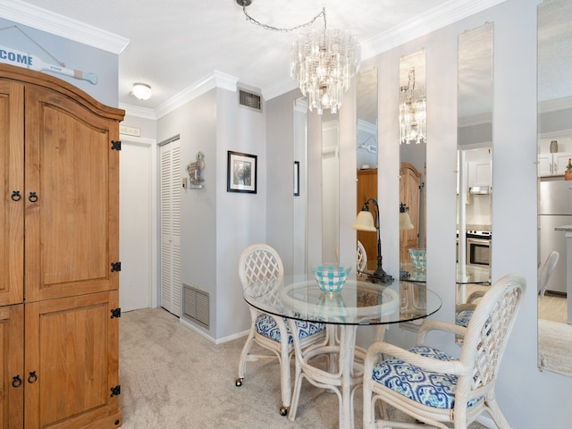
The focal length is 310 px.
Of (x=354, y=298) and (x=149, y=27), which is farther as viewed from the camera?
(x=149, y=27)

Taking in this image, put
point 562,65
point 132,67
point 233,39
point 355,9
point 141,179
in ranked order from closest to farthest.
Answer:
1. point 562,65
2. point 355,9
3. point 233,39
4. point 132,67
5. point 141,179

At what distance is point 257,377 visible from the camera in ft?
8.04

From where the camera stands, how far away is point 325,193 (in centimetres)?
287

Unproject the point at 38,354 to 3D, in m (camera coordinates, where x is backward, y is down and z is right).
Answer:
(-1.65, 0.74, -1.32)

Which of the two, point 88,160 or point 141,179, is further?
point 141,179

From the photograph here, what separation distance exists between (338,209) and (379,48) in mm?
1316

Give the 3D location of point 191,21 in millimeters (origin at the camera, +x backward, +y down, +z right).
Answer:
(-2188, -1362, -664)

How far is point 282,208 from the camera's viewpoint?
3.27m

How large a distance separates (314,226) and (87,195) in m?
1.86

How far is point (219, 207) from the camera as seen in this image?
3127mm

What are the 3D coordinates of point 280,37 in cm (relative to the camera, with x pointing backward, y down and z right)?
(-239, -136, -4)

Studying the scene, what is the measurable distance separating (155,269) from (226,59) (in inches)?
114

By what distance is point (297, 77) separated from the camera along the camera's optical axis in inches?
77.0

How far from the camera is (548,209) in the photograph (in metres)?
1.69

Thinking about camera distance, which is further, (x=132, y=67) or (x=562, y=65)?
(x=132, y=67)

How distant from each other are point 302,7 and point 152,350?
3.12m

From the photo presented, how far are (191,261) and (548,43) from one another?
11.1 feet

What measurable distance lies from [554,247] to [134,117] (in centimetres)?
438

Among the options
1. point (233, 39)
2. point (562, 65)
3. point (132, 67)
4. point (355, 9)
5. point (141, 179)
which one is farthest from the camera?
point (141, 179)

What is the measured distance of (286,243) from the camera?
3240mm

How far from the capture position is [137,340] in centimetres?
317

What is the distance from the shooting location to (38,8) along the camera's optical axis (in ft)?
6.58
